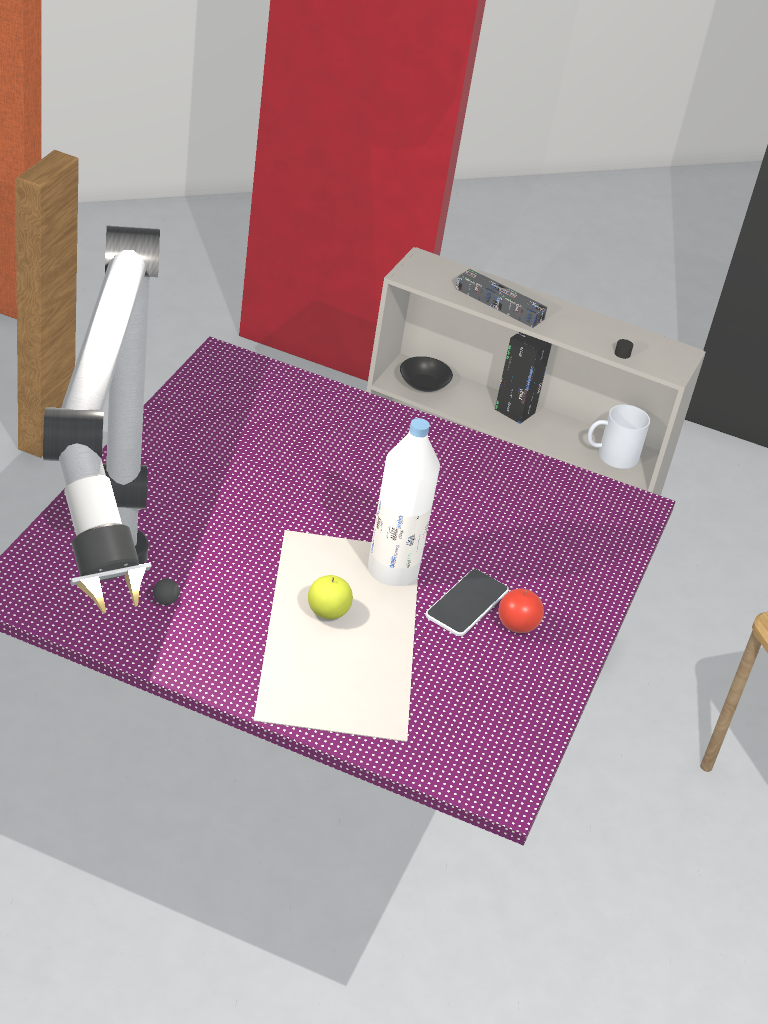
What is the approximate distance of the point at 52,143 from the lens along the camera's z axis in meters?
5.07

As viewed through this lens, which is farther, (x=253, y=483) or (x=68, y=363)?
(x=68, y=363)

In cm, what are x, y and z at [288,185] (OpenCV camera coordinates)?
(-25.6, -87.6, 442.2)

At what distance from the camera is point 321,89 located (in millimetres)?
4219

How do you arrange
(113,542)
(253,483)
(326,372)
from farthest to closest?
(326,372), (253,483), (113,542)

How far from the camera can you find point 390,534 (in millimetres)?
2709

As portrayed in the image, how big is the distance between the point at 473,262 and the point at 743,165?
4.530 feet

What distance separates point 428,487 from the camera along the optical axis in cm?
265.1

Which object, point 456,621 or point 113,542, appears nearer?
point 113,542

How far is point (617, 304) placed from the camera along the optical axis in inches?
204.65

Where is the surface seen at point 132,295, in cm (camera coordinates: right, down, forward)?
(-35.7, -30.7, 233.8)

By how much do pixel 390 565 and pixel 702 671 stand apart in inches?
57.70

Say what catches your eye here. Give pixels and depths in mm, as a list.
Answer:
- phone [467, 602]: 2761 mm

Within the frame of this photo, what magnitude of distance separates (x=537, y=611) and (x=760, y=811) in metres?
1.23

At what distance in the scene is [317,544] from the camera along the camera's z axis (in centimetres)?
283.1

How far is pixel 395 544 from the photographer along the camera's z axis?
2718 mm

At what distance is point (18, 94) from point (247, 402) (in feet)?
5.18

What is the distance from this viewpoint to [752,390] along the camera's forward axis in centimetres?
462.1
